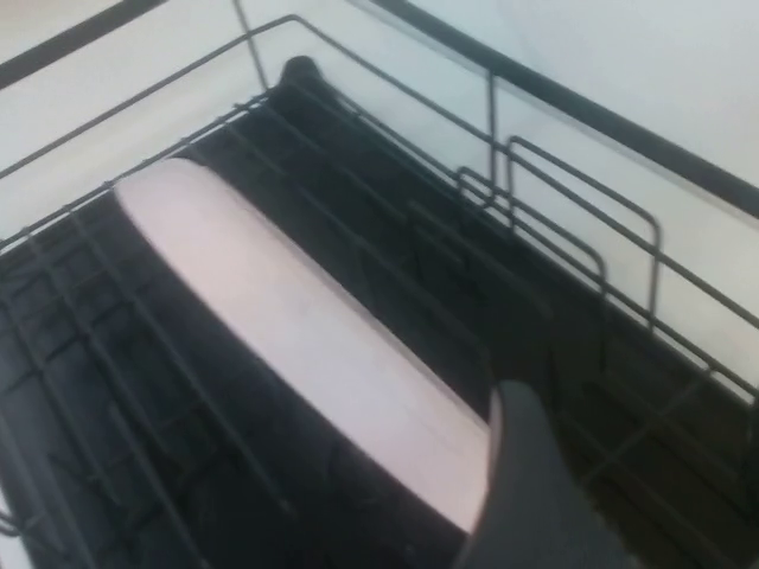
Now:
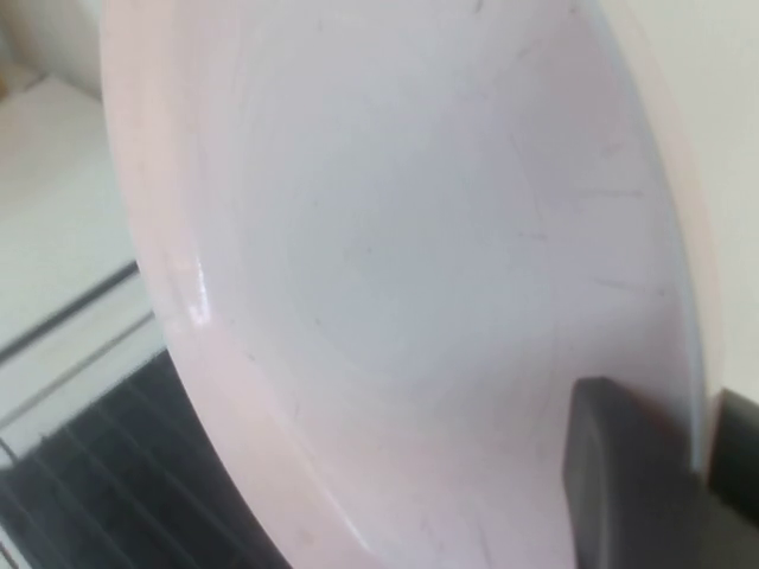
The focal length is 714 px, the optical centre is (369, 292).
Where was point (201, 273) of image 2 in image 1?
out of view
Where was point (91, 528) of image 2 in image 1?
[27, 355]
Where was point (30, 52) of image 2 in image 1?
out of view
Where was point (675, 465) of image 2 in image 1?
on the gripper
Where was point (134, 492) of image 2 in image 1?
[84, 319]
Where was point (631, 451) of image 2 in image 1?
on the gripper
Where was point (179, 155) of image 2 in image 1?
out of view
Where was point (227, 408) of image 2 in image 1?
out of view
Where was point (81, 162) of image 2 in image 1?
out of view
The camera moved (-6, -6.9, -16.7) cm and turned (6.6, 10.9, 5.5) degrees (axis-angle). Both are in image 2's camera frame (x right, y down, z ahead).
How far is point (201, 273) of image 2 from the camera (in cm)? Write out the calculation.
Same point in image 1: out of view, so can't triangulate
Depth by eye: about 22.6 cm
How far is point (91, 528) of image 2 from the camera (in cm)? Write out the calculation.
Same point in image 1: (27, 355)
Lens distortion: small
With the camera's turn undone = (27, 355) rotated by (-6.6, -10.9, -5.5) degrees = (-156, 497)
Parallax in x = -156 - 91 = -247 px
Pixels from centre = -156 - 369 = -525 px
Depth = (focal length * move right - pixels from centre * move ahead) / parallax = (714 * (-6) - (-525) * (-16.7)) / (-247) = (-4284 - 8767.5) / (-247) = -13051.5 / (-247) = 52.8 cm
